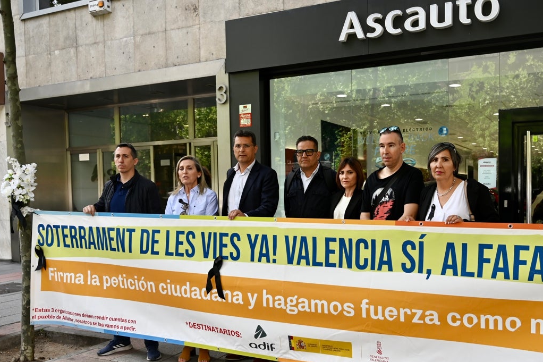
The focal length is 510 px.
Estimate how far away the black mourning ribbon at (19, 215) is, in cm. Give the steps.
Endpoints: (17, 201), (18, 229)
Actual size ~ 28.0 cm
Size in the image = sqrt((18 - 17)**2 + (229 - 201)**2) = 28 px
Depth = focal length * actual size / size in the image = 510 * 28.0 / 28 = 510.0 cm
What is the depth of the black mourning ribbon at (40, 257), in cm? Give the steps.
Endpoints: (38, 244), (40, 270)
Actual size ~ 27.5 cm
Size in the image = sqrt((40 - 38)**2 + (270 - 244)**2) = 26 px
Depth = focal length * actual size / size in the image = 510 * 27.5 / 26 = 539.4 cm
